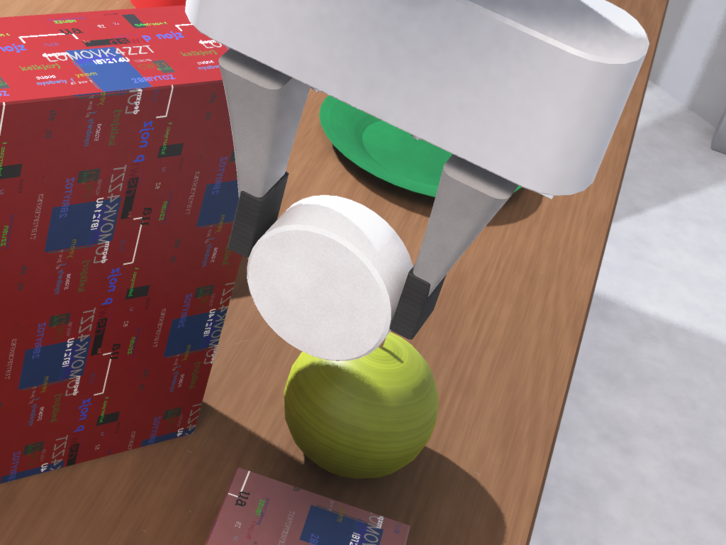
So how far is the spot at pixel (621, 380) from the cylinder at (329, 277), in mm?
2018 millimetres

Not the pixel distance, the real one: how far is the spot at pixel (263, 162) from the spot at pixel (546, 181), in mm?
97 millimetres

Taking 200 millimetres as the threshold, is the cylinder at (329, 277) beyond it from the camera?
Yes

